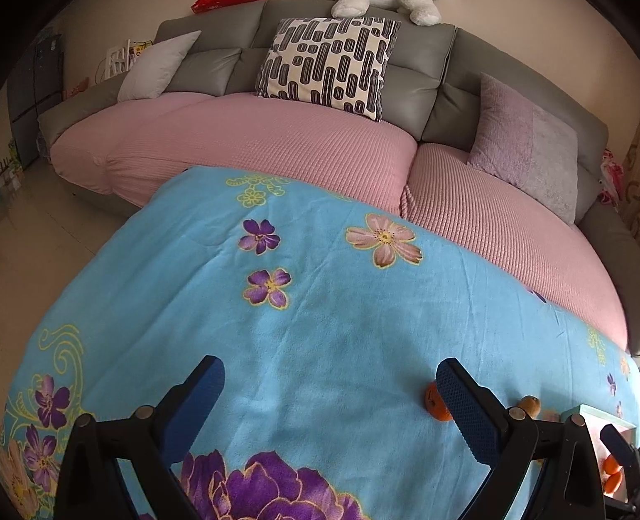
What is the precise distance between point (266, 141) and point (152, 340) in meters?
0.387

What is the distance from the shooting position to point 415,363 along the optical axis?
185mm

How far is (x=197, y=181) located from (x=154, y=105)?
72.5 cm

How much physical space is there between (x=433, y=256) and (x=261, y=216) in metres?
0.196

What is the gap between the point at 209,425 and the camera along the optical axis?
0.425ft

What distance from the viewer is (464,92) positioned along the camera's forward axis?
2.014 feet

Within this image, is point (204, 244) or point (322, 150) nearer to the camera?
point (204, 244)

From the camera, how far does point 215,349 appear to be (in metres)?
0.167

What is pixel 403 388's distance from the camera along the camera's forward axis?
170 mm

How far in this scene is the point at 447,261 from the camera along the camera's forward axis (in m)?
0.268

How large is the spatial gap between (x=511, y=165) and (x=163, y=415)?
754 mm

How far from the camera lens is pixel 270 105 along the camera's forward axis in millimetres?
572

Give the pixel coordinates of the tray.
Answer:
(593, 413)

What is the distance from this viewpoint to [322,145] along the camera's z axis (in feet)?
1.440

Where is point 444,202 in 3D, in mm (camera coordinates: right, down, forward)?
(208, -101, 389)

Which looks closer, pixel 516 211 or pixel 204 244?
pixel 204 244

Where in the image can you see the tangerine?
(436, 401)

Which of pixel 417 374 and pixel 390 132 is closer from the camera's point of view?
pixel 417 374

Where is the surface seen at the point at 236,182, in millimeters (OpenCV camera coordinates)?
(-106, -101, 304)
